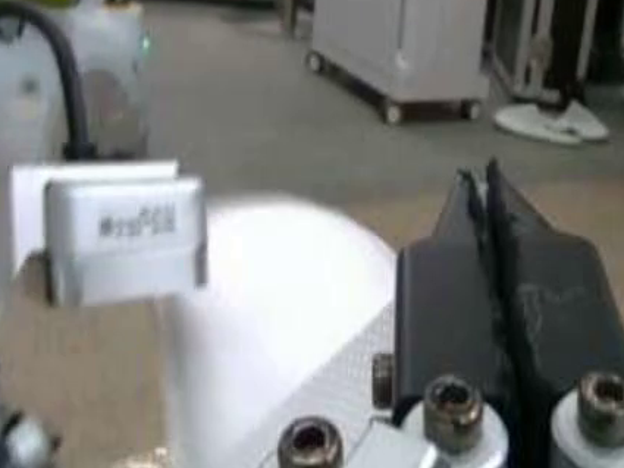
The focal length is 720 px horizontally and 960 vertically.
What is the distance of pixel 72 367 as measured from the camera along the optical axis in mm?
963

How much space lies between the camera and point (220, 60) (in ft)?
7.824

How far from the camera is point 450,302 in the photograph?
105 millimetres

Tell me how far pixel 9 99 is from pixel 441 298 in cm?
128.8

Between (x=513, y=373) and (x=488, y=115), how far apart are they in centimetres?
213.8

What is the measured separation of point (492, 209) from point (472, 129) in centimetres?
196.5

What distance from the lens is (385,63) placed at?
198.4 centimetres

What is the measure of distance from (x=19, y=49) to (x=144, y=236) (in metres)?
1.208

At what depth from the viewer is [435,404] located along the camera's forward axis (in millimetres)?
86

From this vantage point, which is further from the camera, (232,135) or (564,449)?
(232,135)

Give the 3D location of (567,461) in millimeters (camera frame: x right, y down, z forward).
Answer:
(30, 20, 80)

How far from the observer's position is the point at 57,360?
3.193 feet

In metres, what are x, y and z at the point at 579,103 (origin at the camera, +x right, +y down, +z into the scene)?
(0.808, -0.297, 2.067)

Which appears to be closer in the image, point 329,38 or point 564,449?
point 564,449

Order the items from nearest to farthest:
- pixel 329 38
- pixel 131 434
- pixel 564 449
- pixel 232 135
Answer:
pixel 564 449, pixel 131 434, pixel 232 135, pixel 329 38

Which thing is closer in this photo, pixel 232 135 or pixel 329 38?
pixel 232 135

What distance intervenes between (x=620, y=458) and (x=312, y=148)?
66.18 inches

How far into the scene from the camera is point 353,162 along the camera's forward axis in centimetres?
170.1

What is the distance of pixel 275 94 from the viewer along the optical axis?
2.120 metres

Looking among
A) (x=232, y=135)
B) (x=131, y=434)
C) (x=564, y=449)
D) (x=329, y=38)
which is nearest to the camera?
(x=564, y=449)

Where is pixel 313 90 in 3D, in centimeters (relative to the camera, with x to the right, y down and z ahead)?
(1.3, -32.8, 219.3)

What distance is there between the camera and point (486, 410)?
8.8 centimetres
